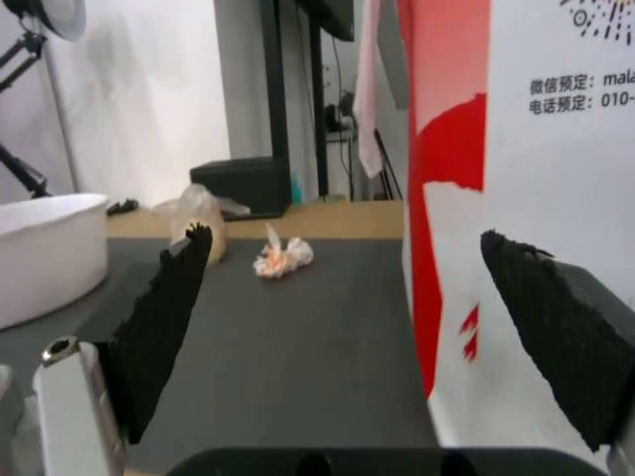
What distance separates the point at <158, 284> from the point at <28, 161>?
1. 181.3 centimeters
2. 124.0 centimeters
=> 2
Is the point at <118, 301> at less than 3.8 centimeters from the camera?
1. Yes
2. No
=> 2
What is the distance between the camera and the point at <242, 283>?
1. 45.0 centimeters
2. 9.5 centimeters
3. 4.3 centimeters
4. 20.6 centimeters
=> 1
